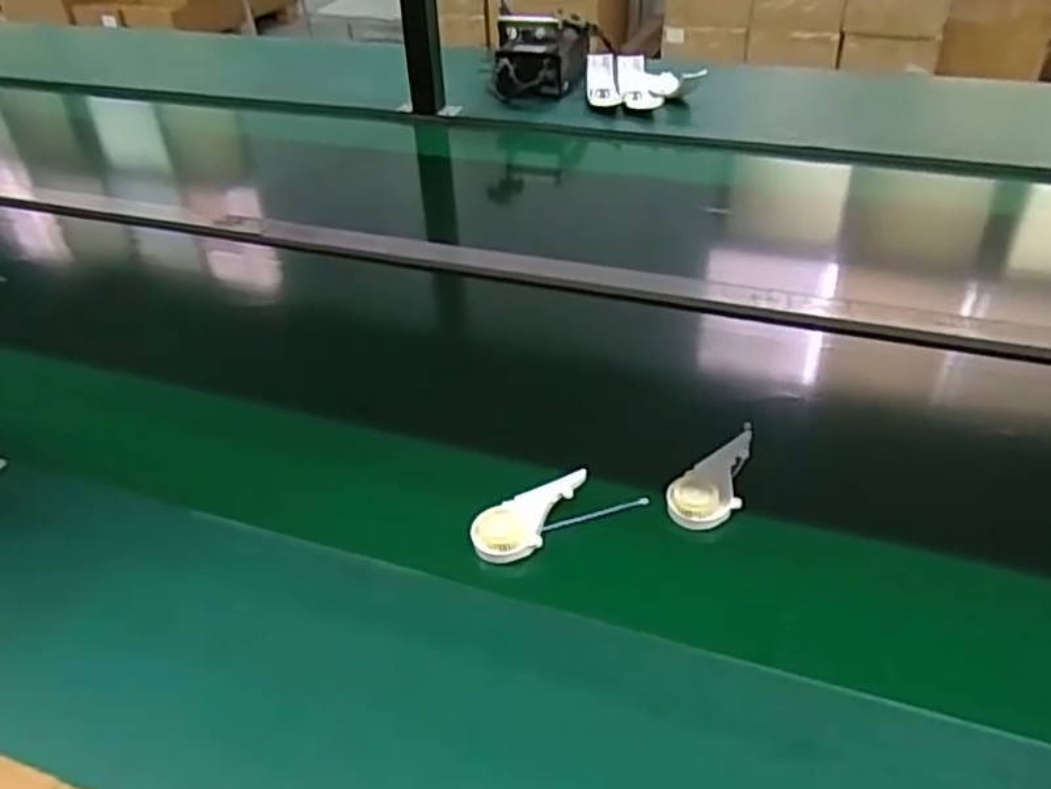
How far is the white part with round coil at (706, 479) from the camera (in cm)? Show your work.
Opposite edges: (666, 504), (753, 435)
Actual size ≈ 8.3 cm
Apparent size = √((753 - 666)² + (504 - 435)²) = 111 px
Focal length ≈ 820 px
Depth = focal length · actual size / apparent size = 820 · 8.3 / 111 = 61.3 cm
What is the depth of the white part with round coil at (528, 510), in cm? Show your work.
Opposite edges: (469, 534), (586, 480)
Actual size ≈ 9.2 cm
Apparent size = √((586 - 469)² + (534 - 480)²) = 129 px
Depth = focal length · actual size / apparent size = 820 · 9.2 / 129 = 58.5 cm
